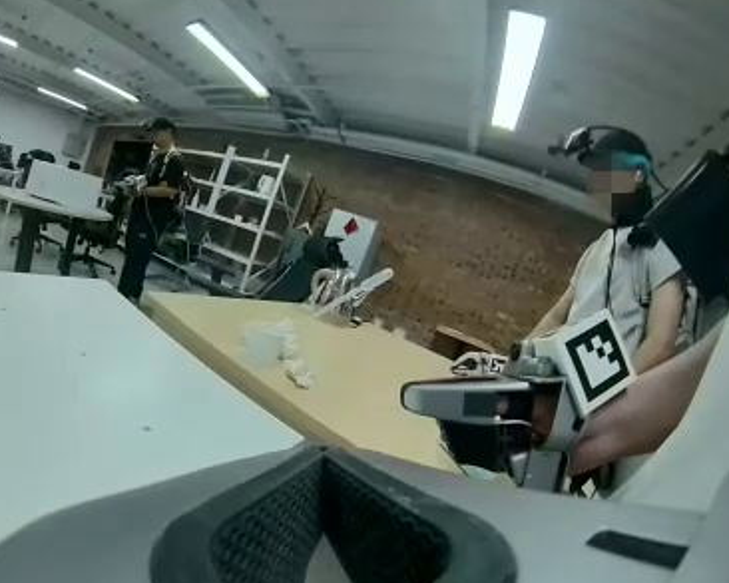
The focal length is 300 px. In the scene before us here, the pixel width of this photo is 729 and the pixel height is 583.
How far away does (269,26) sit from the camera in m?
2.257

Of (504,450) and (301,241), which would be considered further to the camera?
(301,241)

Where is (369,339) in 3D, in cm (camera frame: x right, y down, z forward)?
(2.0, 16.9, 106.5)

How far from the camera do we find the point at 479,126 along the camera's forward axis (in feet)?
9.053

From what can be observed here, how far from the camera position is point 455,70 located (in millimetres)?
2338

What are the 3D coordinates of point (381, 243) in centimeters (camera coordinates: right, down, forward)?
(21.4, -59.2, 373.9)

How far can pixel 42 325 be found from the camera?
27.6 centimetres

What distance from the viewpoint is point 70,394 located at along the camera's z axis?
210 millimetres

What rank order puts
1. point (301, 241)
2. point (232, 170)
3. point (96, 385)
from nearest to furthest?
1. point (96, 385)
2. point (301, 241)
3. point (232, 170)

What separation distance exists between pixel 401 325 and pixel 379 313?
30.1cm

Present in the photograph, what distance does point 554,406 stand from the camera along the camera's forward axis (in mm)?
210

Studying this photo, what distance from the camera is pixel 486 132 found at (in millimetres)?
3108

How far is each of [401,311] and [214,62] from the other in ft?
12.989

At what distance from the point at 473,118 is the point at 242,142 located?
11.519 ft

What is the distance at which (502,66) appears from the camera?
65.05 inches

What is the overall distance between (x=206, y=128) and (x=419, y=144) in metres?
3.794

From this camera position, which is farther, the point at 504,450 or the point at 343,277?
the point at 343,277

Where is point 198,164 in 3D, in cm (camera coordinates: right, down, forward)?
(-260.5, -210.0, 418.8)

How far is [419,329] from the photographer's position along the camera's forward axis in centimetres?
355.9

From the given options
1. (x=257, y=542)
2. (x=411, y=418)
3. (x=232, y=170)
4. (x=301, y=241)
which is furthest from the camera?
(x=232, y=170)

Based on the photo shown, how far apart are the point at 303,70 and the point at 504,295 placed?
339.6cm

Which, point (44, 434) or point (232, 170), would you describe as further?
point (232, 170)

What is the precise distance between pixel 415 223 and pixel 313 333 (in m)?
3.062
